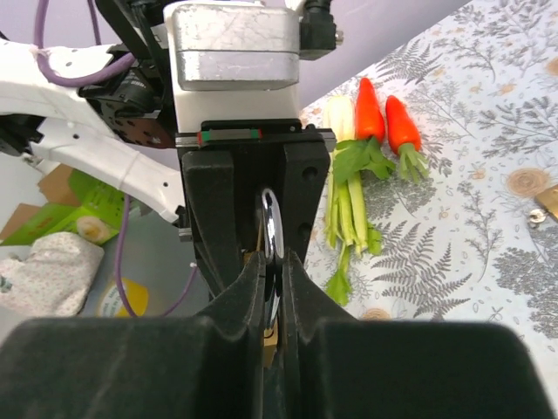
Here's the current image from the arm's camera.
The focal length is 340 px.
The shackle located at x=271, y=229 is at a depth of 13cm.
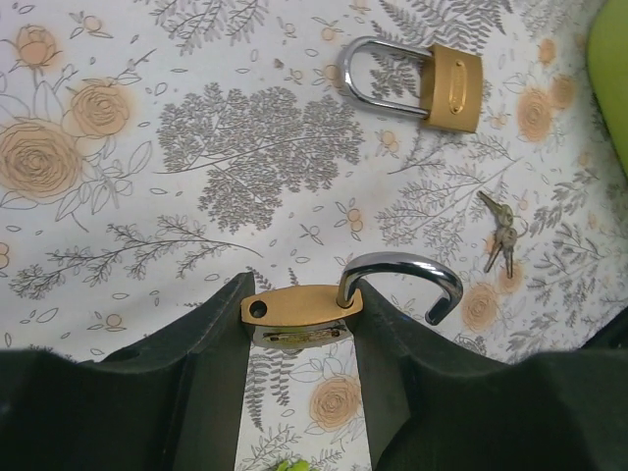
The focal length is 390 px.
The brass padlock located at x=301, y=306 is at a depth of 12cm.
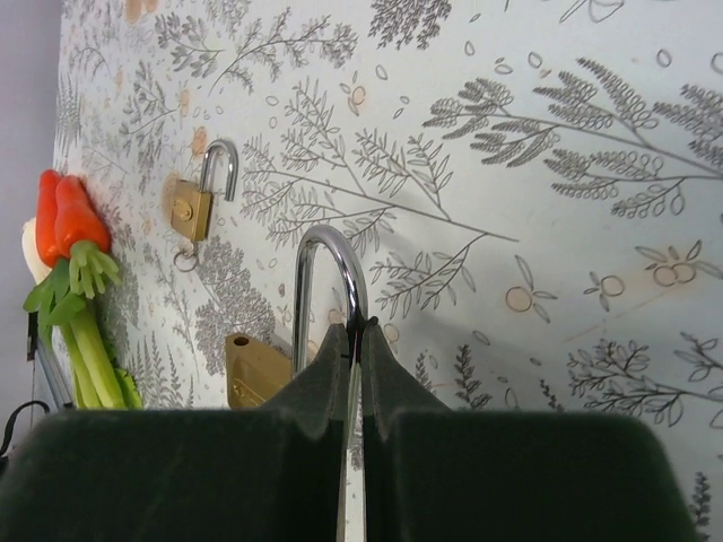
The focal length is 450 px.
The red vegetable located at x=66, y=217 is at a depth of 41cm.
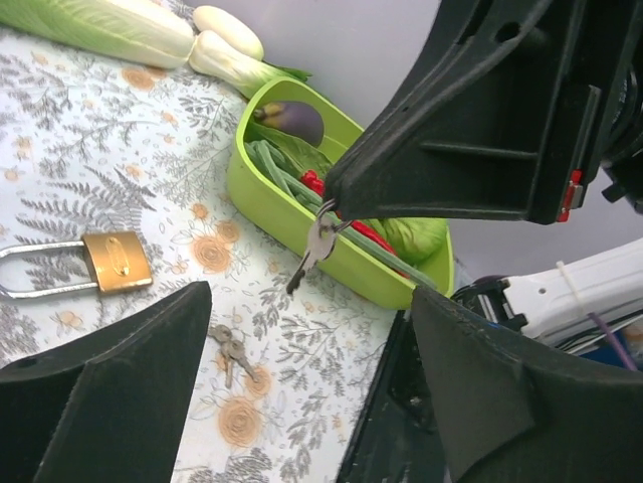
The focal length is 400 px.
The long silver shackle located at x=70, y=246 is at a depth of 33cm.
